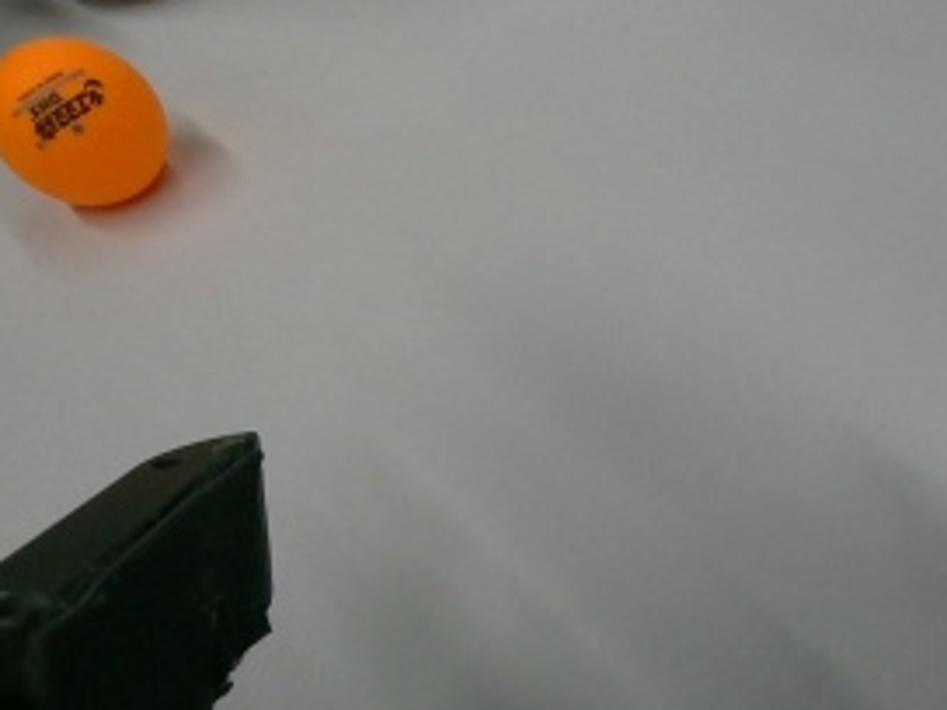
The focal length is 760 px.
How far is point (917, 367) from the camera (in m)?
0.153
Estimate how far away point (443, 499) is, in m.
0.145
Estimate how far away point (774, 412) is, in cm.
15.0
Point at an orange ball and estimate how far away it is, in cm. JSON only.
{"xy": [71, 106], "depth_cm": 17.7}
